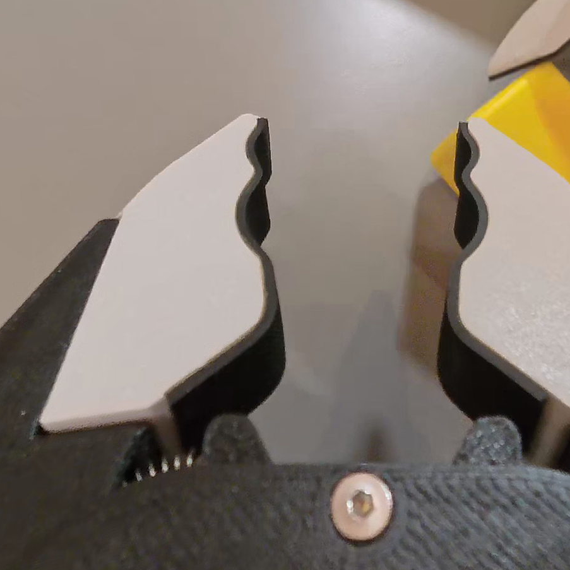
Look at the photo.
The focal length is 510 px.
point-to-point distance point (507, 466)–point (170, 129) (cm):
17.0
point (31, 339) camera distance (cm):
8.2
point (507, 466) z distance from camera (cm):
5.6
